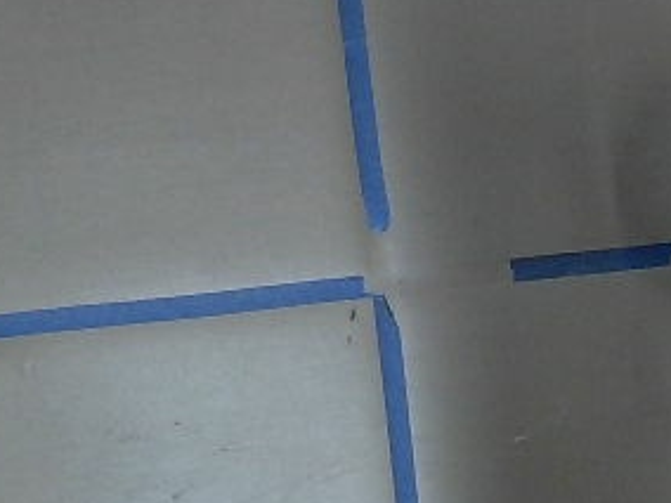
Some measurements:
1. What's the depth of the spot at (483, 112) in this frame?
46.2 centimeters
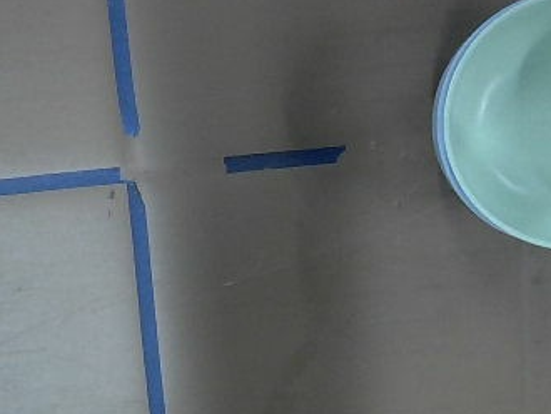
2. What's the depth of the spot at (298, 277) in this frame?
48.5 centimeters
